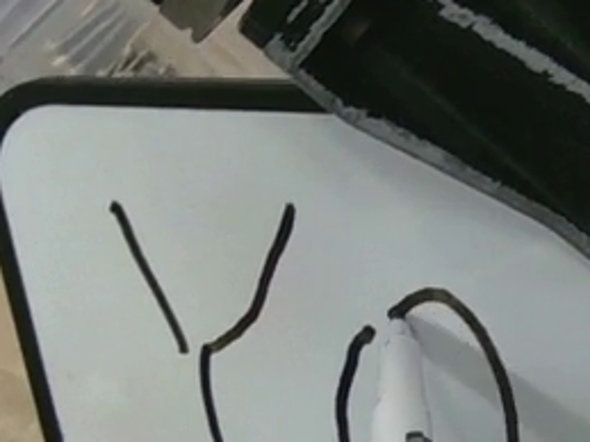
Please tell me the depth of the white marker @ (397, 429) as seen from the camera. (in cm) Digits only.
14.8
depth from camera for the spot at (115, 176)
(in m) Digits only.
0.210
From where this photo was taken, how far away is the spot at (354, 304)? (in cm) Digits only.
19.1
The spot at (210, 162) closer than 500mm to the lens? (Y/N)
Y
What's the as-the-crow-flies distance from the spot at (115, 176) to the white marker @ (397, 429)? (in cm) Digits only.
9.0
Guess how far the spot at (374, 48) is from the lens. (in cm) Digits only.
14.4
